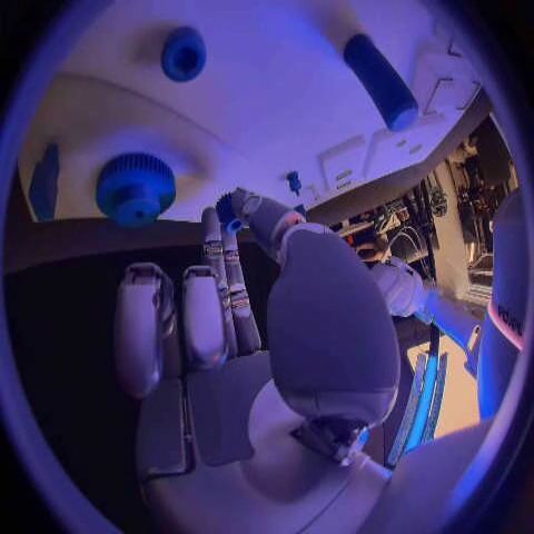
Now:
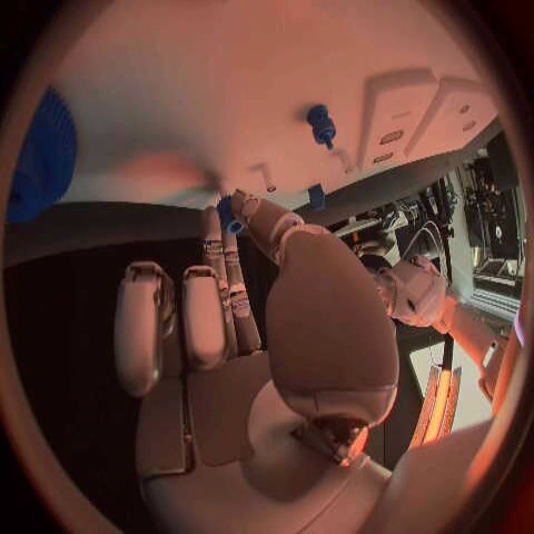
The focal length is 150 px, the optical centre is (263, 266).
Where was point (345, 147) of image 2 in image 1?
[314, 183]
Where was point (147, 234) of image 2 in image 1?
[178, 241]
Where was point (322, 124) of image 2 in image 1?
[294, 182]
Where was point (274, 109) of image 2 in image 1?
[268, 178]
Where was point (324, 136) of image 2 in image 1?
[294, 189]
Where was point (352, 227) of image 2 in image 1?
[346, 230]
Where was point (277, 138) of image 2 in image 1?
[270, 188]
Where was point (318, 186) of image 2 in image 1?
[301, 205]
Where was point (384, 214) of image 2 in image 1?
[376, 216]
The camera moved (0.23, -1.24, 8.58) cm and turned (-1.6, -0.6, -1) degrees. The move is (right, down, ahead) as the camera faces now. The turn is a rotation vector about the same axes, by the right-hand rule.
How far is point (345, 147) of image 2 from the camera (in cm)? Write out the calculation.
Match in image 1: (314, 183)
Lens distortion: too large to triangulate
Depth by eye ≈ 10.9 cm
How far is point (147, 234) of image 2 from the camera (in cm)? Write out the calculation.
Match in image 1: (178, 241)
Lens distortion: too large to triangulate
Depth by eye ≈ 16.0 cm
